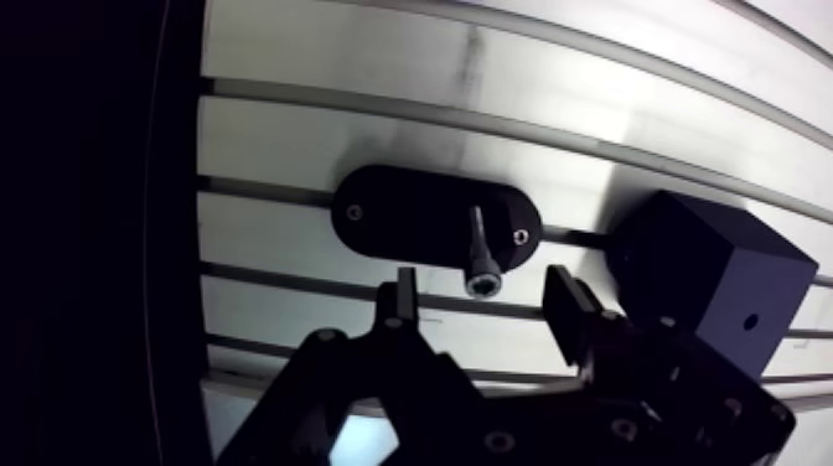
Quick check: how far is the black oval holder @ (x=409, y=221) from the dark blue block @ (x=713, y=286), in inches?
5.7 inches
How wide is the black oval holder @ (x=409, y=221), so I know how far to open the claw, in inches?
1.7 inches
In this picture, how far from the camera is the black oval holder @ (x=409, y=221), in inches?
8.7 inches
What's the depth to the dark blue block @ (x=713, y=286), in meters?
0.179 meters
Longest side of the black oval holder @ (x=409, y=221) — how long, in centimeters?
10.5 centimeters
